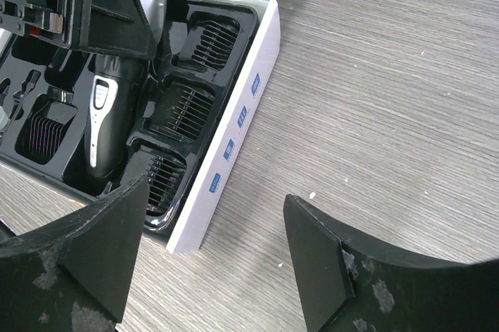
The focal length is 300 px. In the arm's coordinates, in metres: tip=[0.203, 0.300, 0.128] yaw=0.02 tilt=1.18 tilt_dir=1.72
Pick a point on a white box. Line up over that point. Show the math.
White box: at (185, 240)
Where the gripper would land: (252, 222)
Offset right in the image ≈ -0.042 m
Offset up in the image ≈ -0.016 m
Image right, in the arm's axes = (cos(yaw), sin(yaw)) = (cos(0.02), sin(0.02)) = (1.000, 0.020)
Image up, in the arm's axes = (-sin(yaw), cos(yaw)) = (-0.020, 1.000)
Move = offset right × image right + offset up × image up = -0.042 × (1.000, 0.020) + (-0.016) × (-0.020, 1.000) = (-0.042, -0.017) m
New position = tip + move = (0.203, 0.300) + (-0.042, -0.017) = (0.161, 0.283) m
Length of the move = √((-0.042)² + (-0.017)²) = 0.045 m
Lined up before moving (within 0.02 m)? 0.045 ≥ 0.02, so no
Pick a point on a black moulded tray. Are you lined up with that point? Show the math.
Black moulded tray: at (40, 82)
Where the gripper would land: (252, 222)
Offset right in the image ≈ -0.190 m
Offset up in the image ≈ 0.132 m
Image right, in the arm's axes = (cos(yaw), sin(yaw)) = (cos(0.02), sin(0.02)) = (1.000, 0.020)
Image up, in the arm's axes = (-sin(yaw), cos(yaw)) = (-0.020, 1.000)
Move = offset right × image right + offset up × image up = -0.190 × (1.000, 0.020) + 0.132 × (-0.020, 1.000) = (-0.193, 0.128) m
New position = tip + move = (0.203, 0.300) + (-0.193, 0.128) = (0.010, 0.428) m
Length of the move = √((-0.193)² + 0.128²) = 0.232 m
Lined up (within 0.02 m)? 0.232 ≥ 0.02, so no
